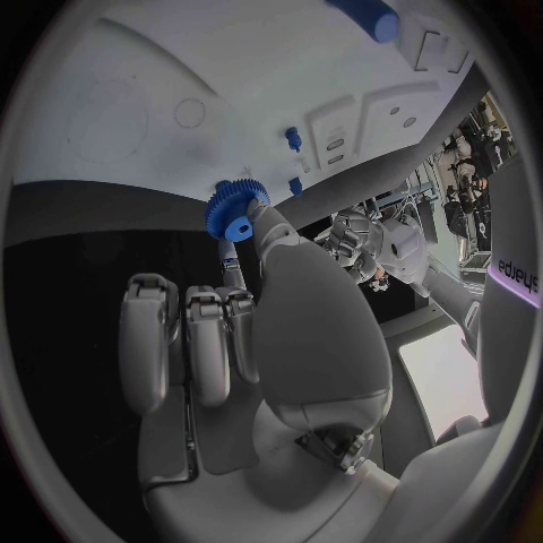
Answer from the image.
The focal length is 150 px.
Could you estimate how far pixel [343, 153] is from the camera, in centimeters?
About 18.0cm
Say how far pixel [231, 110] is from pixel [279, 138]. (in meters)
About 0.066m
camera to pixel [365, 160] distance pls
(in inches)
About 8.6in
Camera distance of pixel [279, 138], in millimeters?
About 141mm
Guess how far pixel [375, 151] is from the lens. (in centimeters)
About 19.0cm
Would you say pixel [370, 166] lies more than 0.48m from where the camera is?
No
